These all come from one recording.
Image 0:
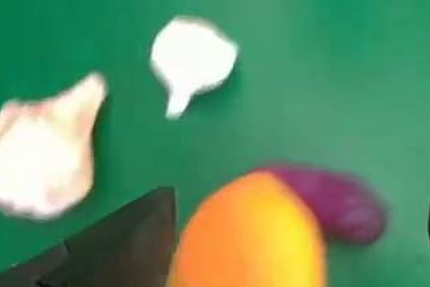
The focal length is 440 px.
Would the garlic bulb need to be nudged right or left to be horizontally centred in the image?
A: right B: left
A: right
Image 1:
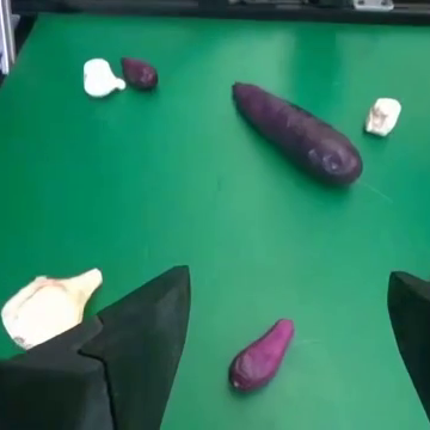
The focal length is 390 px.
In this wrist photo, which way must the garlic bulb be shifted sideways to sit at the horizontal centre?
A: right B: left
A: right
